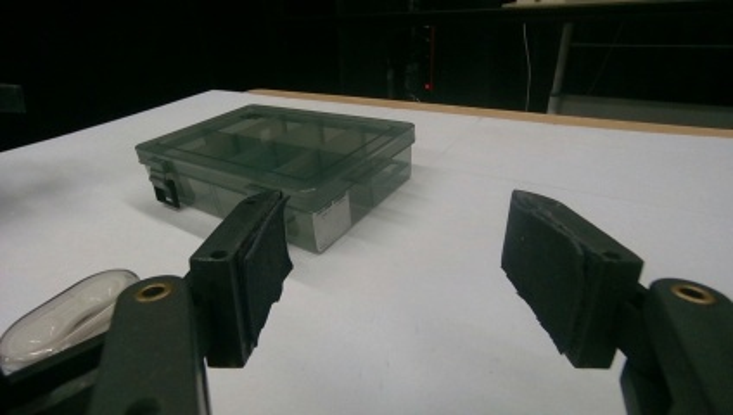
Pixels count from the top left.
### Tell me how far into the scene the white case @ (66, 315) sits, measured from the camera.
I'd say 185 mm.

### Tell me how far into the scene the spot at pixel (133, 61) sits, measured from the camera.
I'd say 906 mm.

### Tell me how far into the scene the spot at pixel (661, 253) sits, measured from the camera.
I'd say 218 mm.

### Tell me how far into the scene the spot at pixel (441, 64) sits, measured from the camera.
I'd say 1579 mm.

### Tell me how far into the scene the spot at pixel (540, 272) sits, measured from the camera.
I'd say 87 mm.

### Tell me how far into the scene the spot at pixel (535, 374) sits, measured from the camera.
I'd say 159 mm.

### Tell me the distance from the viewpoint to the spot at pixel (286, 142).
That's 324 mm.

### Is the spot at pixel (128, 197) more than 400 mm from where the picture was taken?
No.

